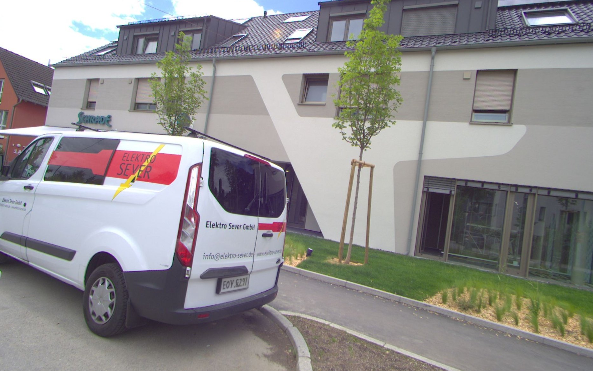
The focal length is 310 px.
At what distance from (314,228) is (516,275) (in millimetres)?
7665

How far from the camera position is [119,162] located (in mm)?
3234

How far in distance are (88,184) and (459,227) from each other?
33.9 ft

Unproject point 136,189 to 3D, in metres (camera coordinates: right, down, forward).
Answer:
(-1.54, 0.04, 3.03)

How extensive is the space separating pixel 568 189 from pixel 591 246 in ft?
8.48

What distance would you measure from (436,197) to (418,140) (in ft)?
18.2

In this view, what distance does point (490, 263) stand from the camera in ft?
37.4

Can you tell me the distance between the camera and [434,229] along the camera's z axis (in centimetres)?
1522

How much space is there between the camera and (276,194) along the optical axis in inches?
156

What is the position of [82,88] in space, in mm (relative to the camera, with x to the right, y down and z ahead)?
(-12308, -5331, 18241)

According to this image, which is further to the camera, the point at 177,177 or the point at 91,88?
the point at 91,88

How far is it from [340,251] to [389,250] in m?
3.06

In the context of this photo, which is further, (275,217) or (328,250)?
(328,250)

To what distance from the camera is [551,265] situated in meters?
13.3

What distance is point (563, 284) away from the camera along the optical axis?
9069mm

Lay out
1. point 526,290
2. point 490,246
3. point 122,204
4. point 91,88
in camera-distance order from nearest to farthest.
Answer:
point 122,204, point 526,290, point 490,246, point 91,88

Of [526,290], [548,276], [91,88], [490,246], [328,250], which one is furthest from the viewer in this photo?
[91,88]

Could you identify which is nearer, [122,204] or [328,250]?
[122,204]

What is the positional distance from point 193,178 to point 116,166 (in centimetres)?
103

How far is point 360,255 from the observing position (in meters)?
8.37

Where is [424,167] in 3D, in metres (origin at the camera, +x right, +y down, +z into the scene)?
(4.34, -0.57, 10.71)

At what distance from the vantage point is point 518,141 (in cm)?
976

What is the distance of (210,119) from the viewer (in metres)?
14.4
